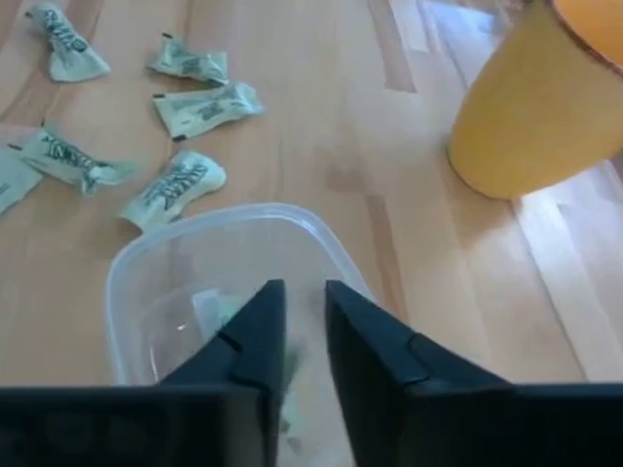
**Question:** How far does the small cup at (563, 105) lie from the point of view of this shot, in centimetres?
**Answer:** It's 20.9 centimetres away.

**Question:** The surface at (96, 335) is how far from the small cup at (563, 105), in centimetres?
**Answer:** About 23.3 centimetres.

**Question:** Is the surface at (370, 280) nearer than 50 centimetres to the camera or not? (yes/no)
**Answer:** yes

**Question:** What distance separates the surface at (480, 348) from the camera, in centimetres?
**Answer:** Depth: 22.1 centimetres.

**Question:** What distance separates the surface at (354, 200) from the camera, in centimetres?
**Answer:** The camera is 24.3 centimetres from the surface at (354, 200).

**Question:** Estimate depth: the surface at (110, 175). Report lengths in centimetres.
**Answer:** Roughly 19.1 centimetres.

